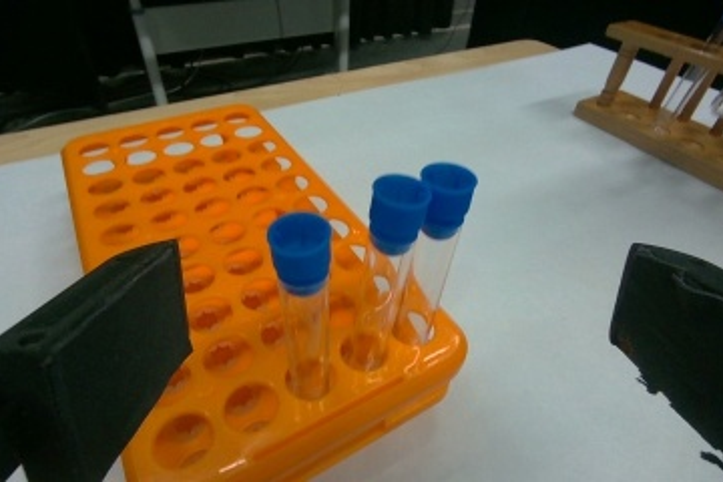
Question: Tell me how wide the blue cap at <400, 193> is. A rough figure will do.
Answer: 15 mm

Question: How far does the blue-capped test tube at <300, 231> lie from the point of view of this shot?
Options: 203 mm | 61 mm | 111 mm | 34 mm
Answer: 111 mm

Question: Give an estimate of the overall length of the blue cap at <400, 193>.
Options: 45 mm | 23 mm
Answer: 23 mm

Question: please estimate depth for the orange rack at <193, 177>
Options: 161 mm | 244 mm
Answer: 244 mm

